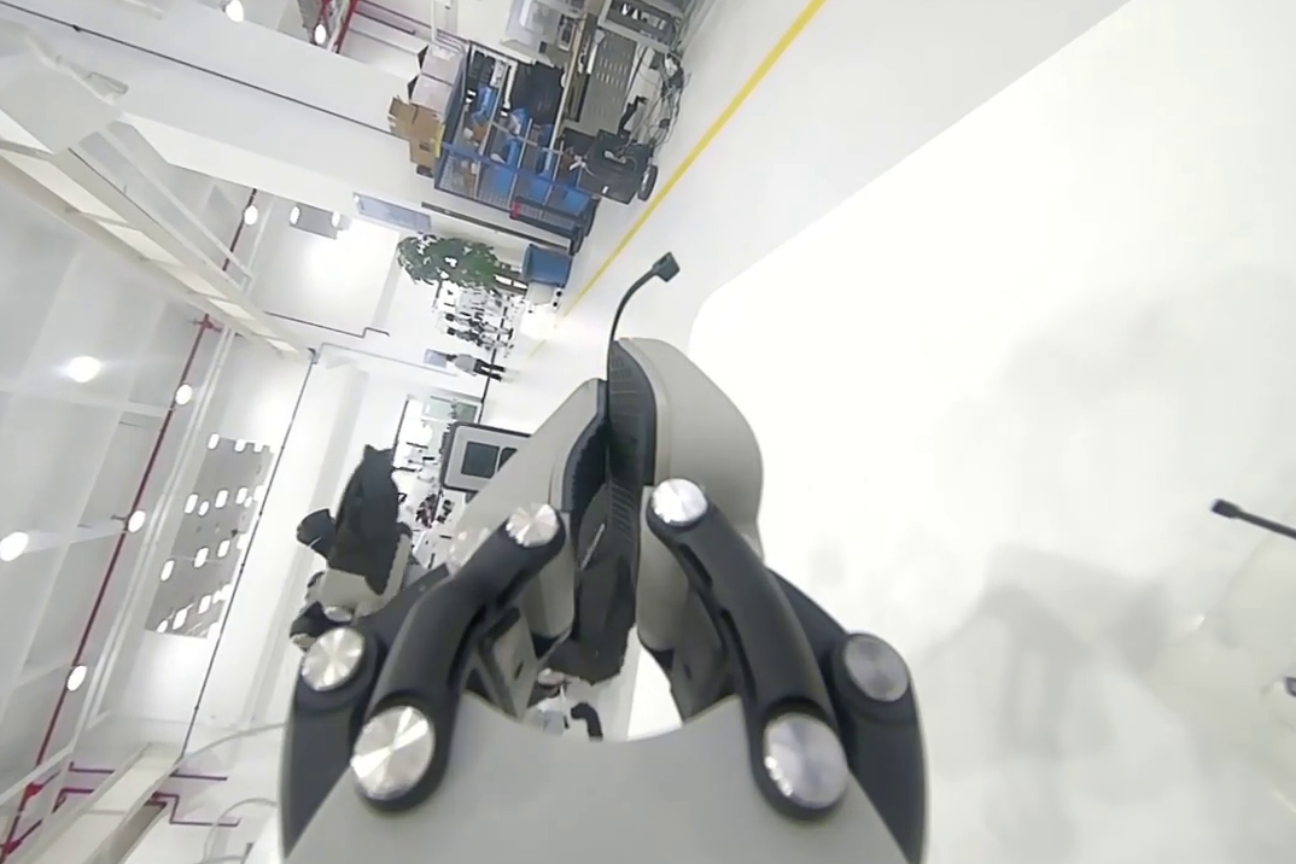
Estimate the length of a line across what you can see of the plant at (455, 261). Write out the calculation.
Actual size ≈ 129.7 cm
Edges: (397, 256), (511, 266)
Size in pixels = sqrt((511 - 397)^2 + (266 - 256)^2) = 114 px
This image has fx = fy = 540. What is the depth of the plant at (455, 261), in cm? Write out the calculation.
Distance from the camera = focal length * actual size / size in pixels = 540 * 129.7 / 114 = 614.4 cm
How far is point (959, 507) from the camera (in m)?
0.261
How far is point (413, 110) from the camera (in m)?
4.721
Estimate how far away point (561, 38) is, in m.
4.012
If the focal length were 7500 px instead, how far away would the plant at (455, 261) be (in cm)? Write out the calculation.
Distance from the camera = focal length * actual size / size in pixels = 7500 * 129.7 / 114 = 8532.9 cm
